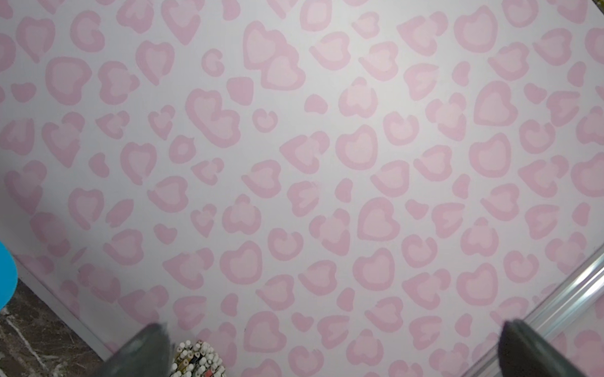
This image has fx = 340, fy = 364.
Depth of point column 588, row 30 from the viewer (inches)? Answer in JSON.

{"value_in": 19.1}

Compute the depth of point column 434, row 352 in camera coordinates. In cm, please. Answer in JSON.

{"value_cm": 60.4}

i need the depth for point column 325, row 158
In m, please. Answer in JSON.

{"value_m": 0.557}

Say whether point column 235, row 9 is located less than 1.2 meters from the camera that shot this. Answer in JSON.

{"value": true}

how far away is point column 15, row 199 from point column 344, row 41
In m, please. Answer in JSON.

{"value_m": 0.578}

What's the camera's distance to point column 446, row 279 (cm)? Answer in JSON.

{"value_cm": 57.9}

